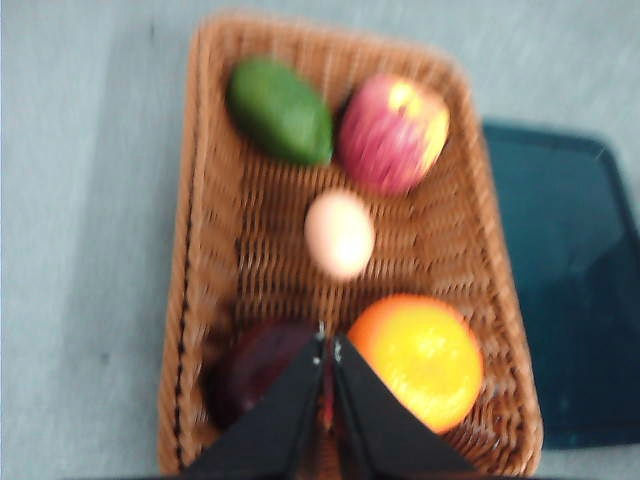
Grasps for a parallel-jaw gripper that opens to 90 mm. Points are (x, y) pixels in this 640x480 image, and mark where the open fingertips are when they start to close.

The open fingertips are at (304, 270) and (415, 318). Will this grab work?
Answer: No

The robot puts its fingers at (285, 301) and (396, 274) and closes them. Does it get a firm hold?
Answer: No

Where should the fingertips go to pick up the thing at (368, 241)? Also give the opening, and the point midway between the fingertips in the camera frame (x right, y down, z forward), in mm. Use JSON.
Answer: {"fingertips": [[286, 208], [377, 276]], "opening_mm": 77, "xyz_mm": [0, 2, 308]}

